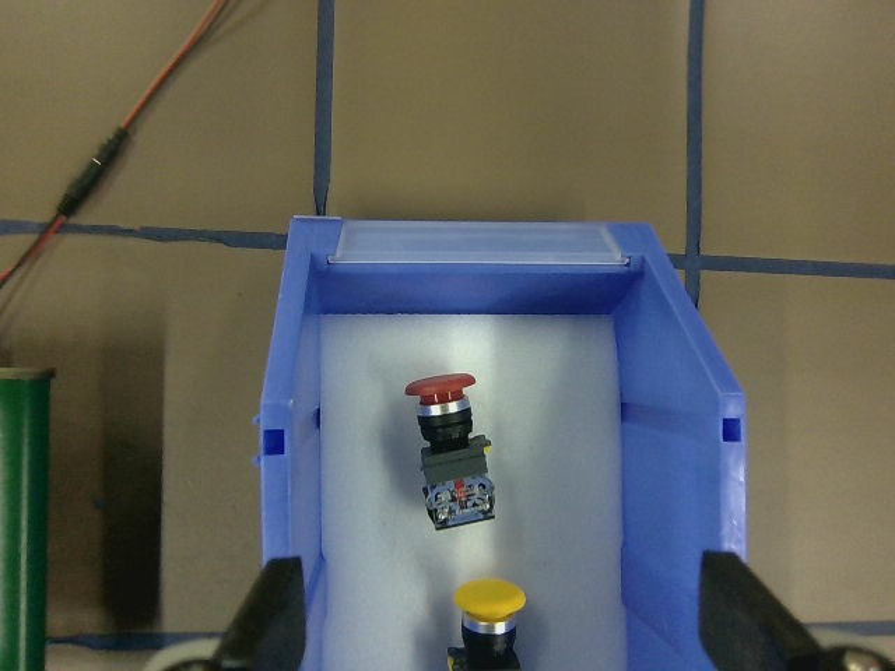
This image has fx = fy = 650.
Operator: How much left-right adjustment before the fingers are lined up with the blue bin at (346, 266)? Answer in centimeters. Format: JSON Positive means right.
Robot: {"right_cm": -6.9}
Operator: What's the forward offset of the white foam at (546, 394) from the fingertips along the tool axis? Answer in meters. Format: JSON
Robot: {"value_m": 0.253}
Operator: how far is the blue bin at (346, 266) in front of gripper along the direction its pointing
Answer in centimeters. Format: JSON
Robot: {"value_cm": 20.4}
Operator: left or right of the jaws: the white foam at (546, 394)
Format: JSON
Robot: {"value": "right"}
